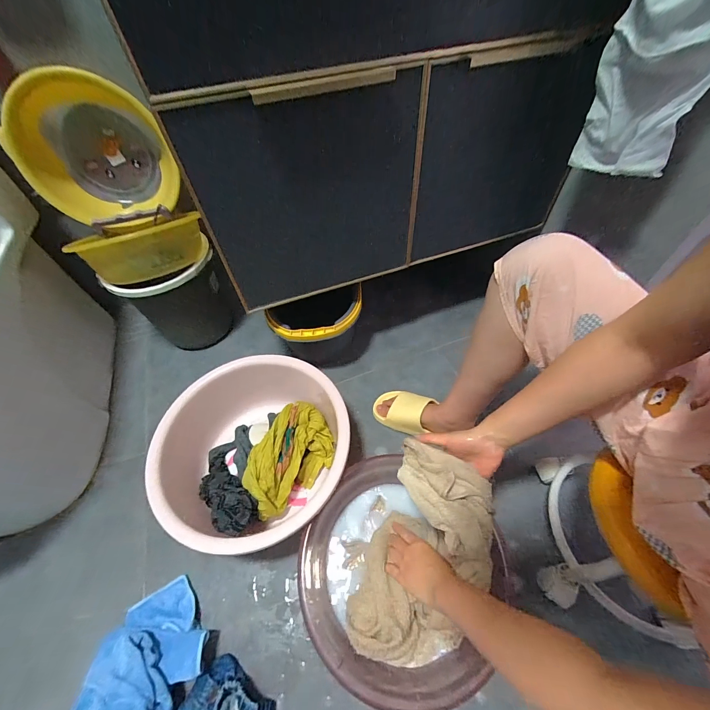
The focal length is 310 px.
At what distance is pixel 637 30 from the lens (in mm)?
397

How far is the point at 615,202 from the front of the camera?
563 mm

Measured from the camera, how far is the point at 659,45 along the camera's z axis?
1.264 feet

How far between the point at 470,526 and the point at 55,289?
41.52 inches

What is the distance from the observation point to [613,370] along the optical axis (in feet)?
1.22

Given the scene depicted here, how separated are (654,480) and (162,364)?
106.0cm

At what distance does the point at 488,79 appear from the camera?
18.90 inches

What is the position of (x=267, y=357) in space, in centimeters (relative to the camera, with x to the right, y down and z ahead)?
(-19.9, 0.5, 71.0)

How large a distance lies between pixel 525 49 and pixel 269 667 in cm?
106.1

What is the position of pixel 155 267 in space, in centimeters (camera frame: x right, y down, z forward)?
(-42.3, -18.6, 65.9)

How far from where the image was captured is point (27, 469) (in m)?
0.63

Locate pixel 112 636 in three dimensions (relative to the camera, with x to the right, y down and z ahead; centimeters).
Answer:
(-41.5, 48.2, 53.2)

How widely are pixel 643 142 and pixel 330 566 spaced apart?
33.68 inches

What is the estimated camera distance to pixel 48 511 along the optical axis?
2.149 feet

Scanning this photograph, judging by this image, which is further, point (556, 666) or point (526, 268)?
point (526, 268)

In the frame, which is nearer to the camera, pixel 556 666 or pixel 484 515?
pixel 556 666

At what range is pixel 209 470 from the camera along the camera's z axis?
2.273ft

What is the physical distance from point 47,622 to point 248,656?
0.39m

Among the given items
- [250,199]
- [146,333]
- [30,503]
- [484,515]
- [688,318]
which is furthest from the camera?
[146,333]

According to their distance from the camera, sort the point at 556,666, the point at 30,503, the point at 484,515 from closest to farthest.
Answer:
the point at 556,666
the point at 484,515
the point at 30,503

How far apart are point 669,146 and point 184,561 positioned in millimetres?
1051

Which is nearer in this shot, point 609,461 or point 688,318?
point 688,318

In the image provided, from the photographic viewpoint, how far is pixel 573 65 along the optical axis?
521mm
